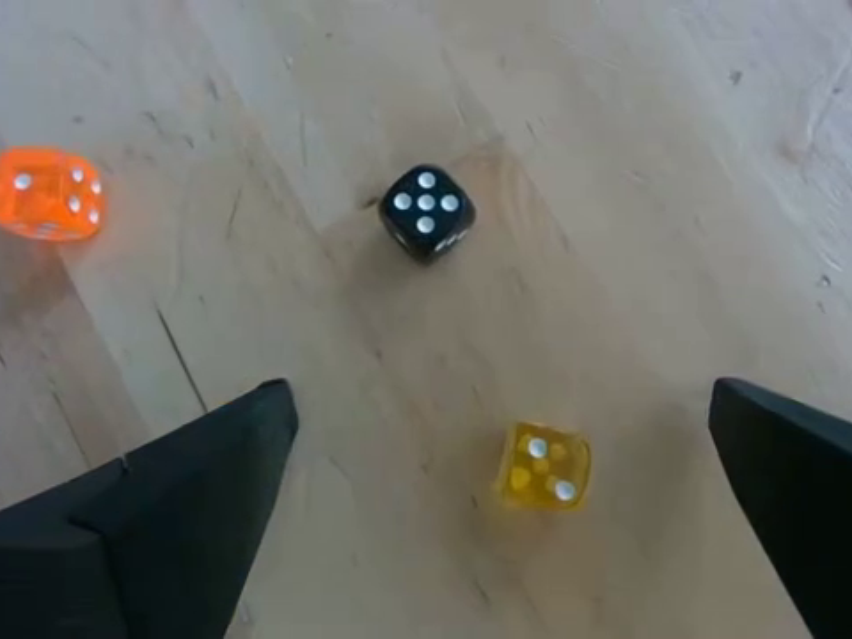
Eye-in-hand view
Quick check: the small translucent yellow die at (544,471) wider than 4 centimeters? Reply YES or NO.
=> NO
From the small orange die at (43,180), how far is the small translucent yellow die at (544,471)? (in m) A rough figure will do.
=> 0.10
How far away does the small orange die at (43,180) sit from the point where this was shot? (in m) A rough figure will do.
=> 0.10
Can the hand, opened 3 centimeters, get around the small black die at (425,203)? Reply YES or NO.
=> YES
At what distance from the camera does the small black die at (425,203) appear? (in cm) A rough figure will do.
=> 11
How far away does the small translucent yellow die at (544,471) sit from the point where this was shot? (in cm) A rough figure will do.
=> 10
